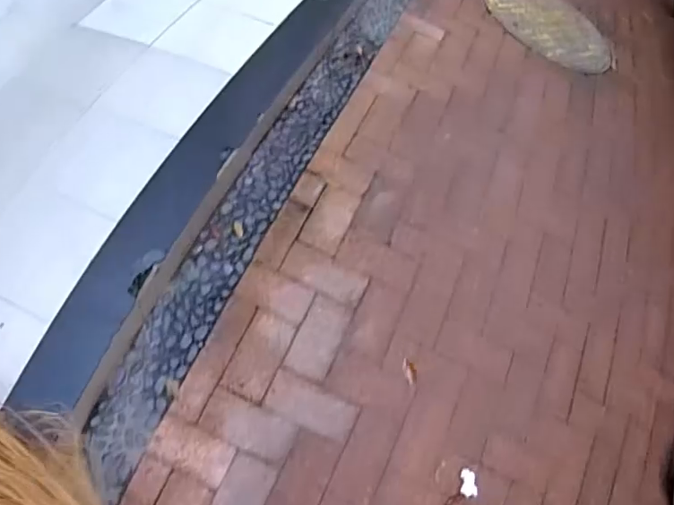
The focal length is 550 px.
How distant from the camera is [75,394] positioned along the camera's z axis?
101.0 centimetres

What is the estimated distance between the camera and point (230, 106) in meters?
1.493

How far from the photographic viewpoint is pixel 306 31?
1.773 meters

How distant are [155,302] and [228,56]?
77.5 centimetres

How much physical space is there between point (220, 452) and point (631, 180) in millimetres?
1802

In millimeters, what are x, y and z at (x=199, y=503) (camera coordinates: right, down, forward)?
(-309, 560, 1123)

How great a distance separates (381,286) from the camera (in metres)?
1.470

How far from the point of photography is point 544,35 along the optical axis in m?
2.312

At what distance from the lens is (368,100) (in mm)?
1808

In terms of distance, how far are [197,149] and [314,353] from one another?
606 millimetres

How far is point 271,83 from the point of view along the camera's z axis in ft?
5.370

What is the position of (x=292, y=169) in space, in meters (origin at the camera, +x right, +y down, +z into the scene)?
(-0.129, -0.248, 1.623)

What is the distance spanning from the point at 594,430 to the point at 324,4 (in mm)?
1664

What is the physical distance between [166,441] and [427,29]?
1786 millimetres

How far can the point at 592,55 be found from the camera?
235.7 centimetres

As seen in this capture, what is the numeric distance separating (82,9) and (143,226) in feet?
2.914

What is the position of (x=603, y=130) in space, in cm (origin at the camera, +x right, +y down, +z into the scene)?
(109.8, -54.5, 206.7)

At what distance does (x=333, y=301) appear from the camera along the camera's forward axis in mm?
1403
